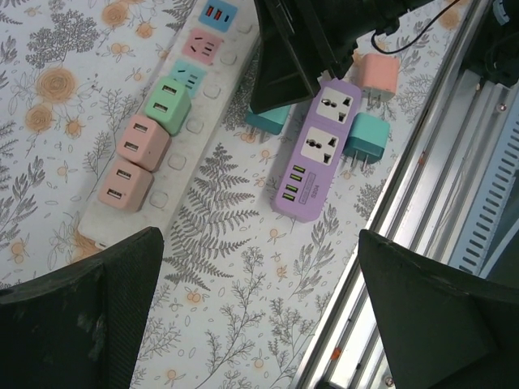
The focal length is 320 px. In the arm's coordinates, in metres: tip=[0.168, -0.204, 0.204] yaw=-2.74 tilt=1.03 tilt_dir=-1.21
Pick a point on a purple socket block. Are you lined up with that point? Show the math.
Purple socket block: at (312, 158)
Going straight down, the gripper lands at: (246, 241)
Gap right in the image ≈ 0.067 m
Gap up in the image ≈ 0.086 m
Image right, in the arm's axes = (cos(yaw), sin(yaw)) = (cos(-2.74), sin(-2.74)) = (-0.920, -0.391)
Image up, in the arm's axes = (-sin(yaw), cos(yaw)) = (0.391, -0.920)
Move = gap right × image right + gap up × image up = 0.067 × (-0.920, -0.391) + 0.086 × (0.391, -0.920) = (-0.028, -0.105) m
Goal = tip + move = (0.168, -0.204) + (-0.028, -0.105) = (0.140, -0.309) m
Length of the move = √((-0.028)² + (-0.105)²) = 0.109 m
Lined up (within 0.02 m)? 0.109 ≥ 0.02, so no
